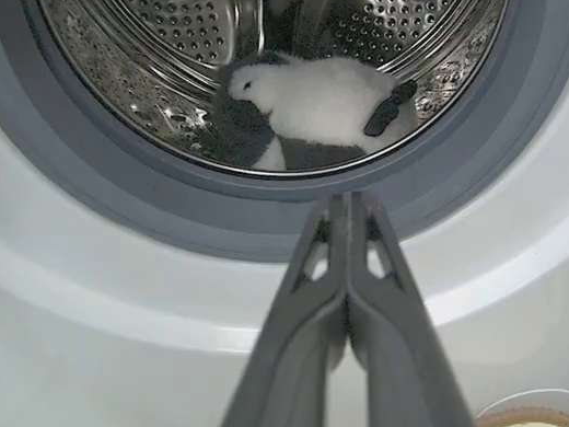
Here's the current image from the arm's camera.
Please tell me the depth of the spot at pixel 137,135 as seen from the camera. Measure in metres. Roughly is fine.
0.42
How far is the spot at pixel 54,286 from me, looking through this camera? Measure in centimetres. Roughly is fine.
40
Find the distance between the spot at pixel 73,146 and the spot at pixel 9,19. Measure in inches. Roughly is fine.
3
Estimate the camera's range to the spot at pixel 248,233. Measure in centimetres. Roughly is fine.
38
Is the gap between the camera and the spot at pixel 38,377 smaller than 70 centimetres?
Yes.
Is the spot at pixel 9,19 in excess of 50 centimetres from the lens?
No.
